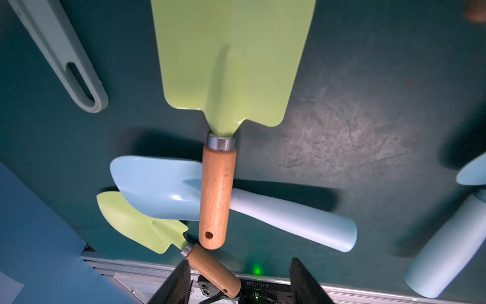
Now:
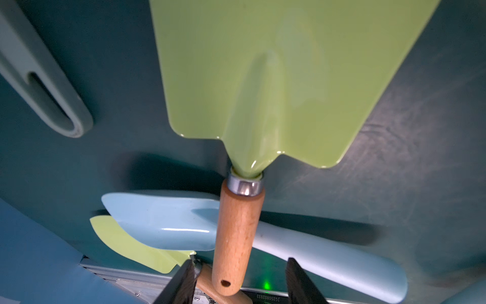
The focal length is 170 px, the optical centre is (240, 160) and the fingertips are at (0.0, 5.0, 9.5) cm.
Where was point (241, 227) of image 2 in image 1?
[218, 178]
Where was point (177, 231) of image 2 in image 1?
[169, 199]
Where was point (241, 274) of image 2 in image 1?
[221, 226]
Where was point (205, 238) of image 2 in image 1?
[194, 204]
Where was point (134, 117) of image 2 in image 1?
[139, 96]
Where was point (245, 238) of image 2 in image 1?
[222, 189]
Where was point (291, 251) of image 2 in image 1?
[264, 211]
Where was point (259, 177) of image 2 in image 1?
[231, 137]
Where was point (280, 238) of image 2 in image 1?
[254, 200]
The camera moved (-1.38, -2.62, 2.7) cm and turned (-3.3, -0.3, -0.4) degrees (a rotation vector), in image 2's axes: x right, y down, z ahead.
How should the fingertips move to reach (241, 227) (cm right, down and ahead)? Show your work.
Match in image 1: (218, 178)
Lens distortion: small
Without the rotation = (218, 178) rotated by (3.3, 0.3, 0.4) degrees = (219, 168)
Shift in y = 168 − 227 = -59 px
Pixels from centre = 168 − 160 = 8 px
Depth = (focal length × move down − pixels from centre × move ahead) ÷ shift = (170 × (-2.62) − 8 × 2.7) ÷ (-59) = (-445.4 − 21.6) ÷ (-59) = -467 ÷ (-59) = 7.9 cm
Right of the camera ≈ 0.1 cm
Down from the camera ≈ 2.9 cm
From the fingertips = (right, down, depth) − fingertips = (0.1, 2.9, 7.9) − (0.0, 5.0, 9.5) = (0.1, -2.1, -1.6) cm
Is that point where the fingertips would close? no
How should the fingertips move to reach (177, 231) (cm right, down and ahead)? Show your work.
Match in image 1: (169, 199)
Lens distortion: small
Without the rotation = (169, 199) rotated by (3.3, 0.3, 0.4) degrees = (171, 188)
Shift in y = 188 − 231 = -43 px
Pixels from centre = 188 − 160 = 28 px
Depth = (focal length × move down − pixels from centre × move ahead) ÷ shift = (170 × (-2.62) − 28 × 2.7) ÷ (-43) = (-445.4 − 75.6) ÷ (-43) = -521 ÷ (-43) = 12.1 cm
Right of the camera ≈ -4.5 cm
Down from the camera ≈ 4.7 cm
From the fingertips = (right, down, depth) − fingertips = (-4.5, 4.7, 12.1) − (0.0, 5.0, 9.5) = (-4.5, -0.3, 2.6) cm
Is that point where the fingertips would close? no
